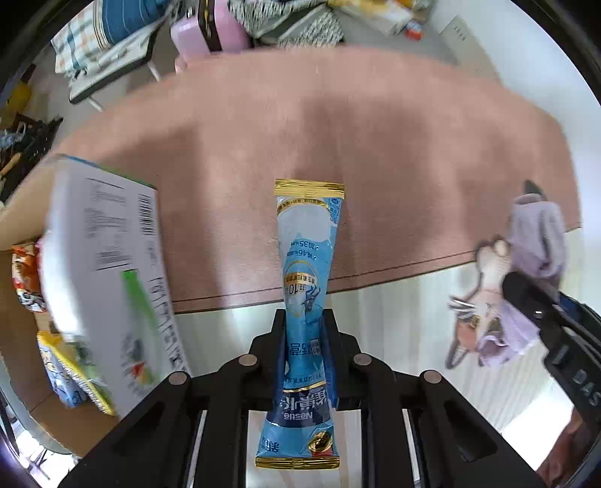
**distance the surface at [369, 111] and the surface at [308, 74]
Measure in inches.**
Best guess: 2.7 inches.

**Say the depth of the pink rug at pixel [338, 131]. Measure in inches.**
6.9 inches.

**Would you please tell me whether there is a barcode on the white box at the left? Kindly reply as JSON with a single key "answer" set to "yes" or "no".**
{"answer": "yes"}

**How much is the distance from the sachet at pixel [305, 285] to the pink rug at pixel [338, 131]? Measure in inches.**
Just about 5.6 inches.

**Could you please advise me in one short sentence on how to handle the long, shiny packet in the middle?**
Grip it gently around the middle so that the packet doesn't burst or get crushed.

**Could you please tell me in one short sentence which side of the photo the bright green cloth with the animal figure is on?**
The cloth with the animal figure is on the right side, but it is light purple rather than bright green.

